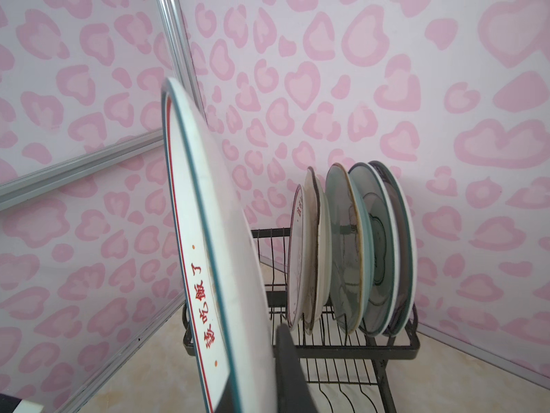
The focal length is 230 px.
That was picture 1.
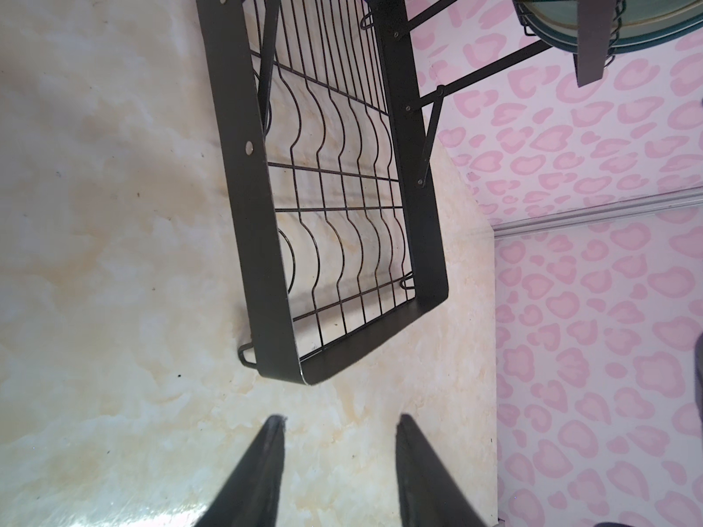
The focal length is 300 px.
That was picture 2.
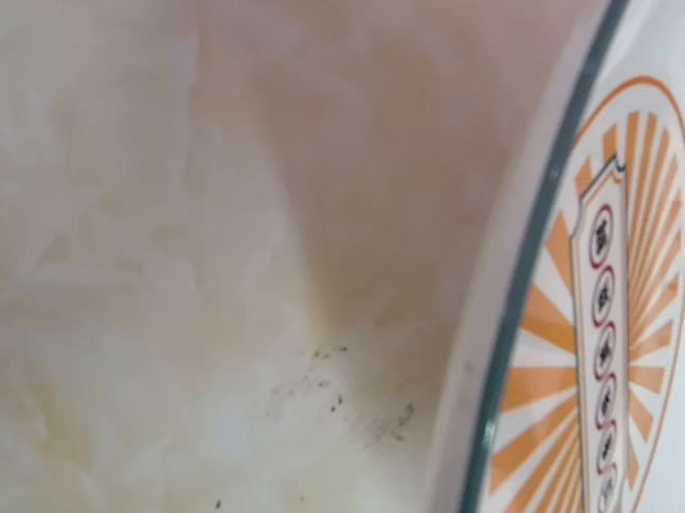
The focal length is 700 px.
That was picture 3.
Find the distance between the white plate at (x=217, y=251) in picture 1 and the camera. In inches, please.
About 2.5 inches from the camera.

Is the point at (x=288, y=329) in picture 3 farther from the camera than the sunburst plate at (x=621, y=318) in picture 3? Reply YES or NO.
YES

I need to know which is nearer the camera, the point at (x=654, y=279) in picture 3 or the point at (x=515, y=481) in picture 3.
The closer one is the point at (x=515, y=481) in picture 3.

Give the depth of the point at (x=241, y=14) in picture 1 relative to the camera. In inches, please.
Maybe 17.3 inches.

